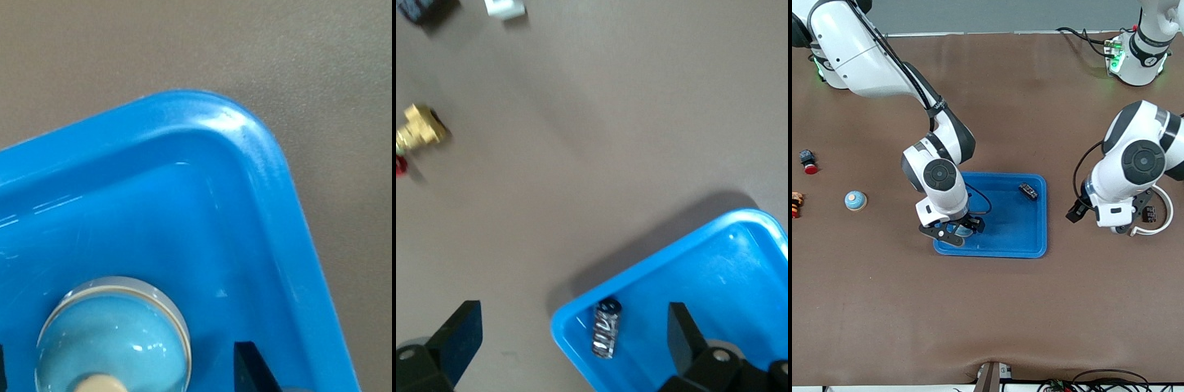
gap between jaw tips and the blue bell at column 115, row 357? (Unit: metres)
0.031 m.
